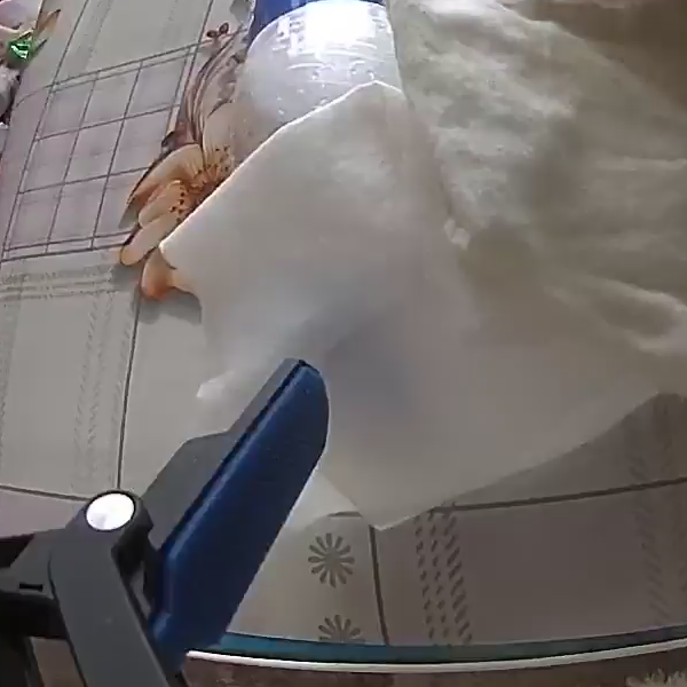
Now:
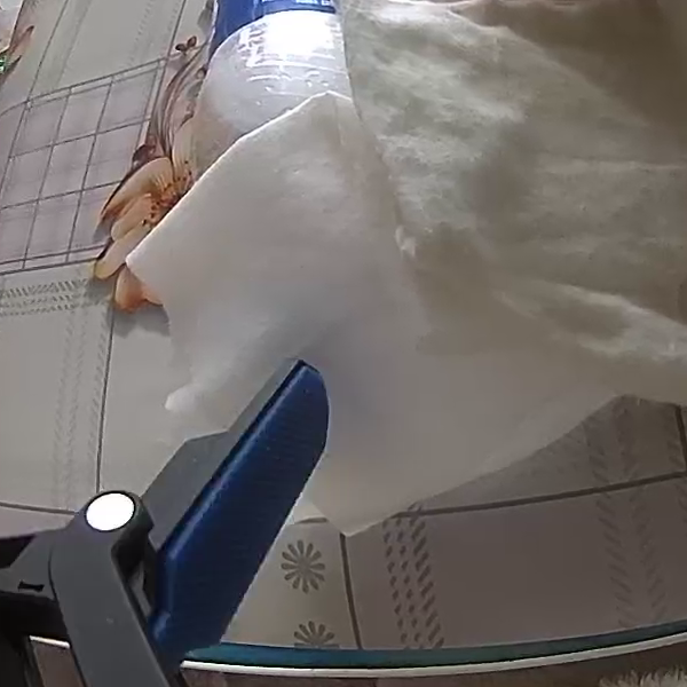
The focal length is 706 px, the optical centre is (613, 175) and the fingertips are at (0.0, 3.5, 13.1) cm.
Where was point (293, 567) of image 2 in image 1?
[321, 560]
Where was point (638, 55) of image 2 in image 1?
[684, 54]
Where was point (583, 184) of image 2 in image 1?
[632, 181]
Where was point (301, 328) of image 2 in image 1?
[342, 319]
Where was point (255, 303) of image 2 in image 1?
[295, 293]
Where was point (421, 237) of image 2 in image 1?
[474, 230]
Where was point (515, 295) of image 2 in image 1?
[566, 291]
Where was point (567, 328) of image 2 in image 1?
[615, 324]
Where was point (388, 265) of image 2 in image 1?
[435, 257]
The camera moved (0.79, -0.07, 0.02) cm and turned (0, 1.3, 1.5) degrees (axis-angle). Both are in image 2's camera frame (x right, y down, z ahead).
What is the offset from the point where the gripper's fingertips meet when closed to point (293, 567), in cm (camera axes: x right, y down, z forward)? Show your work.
Match in image 1: (321, 560)
Lens distortion: too large to triangulate
Depth by eye: about 16.7 cm
Right of the camera: about -9.3 cm
Down from the camera: about 11.4 cm
Offset = (right, down, depth) - fingertips = (-9.3, 11.4, 16.7) - (0.0, 3.5, 13.1) = (-9.3, 7.9, 3.6) cm
Between the fingers? no
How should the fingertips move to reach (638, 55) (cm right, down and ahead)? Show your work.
Match in image 1: (684, 54)
Lens distortion: small
With the camera's turn undone = (684, 54) rotated by (0, -1.3, -1.5) degrees = (665, 53)
Shift in x = 665 - 638 = 27 px
Pixels from centre = 665 - 613 = 52 px
Depth = (focal length * move right - pixels from centre * move ahead) / shift = (706 * 0.79 - 52 * 0.02) / 27 = (557.74 - 1.04) / 27 = 556.7 / 27 = 20.6 cm
Right of the camera = (x - centre x) * depth / focal length = (638 - 613) * 20.6 / 706 = 0.7 cm
Down from the camera = (y - centre y) * depth / focal length = (55 - 175) * 20.6 / 706 = -3.5 cm
Offset = (right, down, depth) - fingertips = (0.7, -3.5, 20.6) - (0.0, 3.5, 13.1) = (0.7, -7.0, 7.5) cm
Between the fingers? no
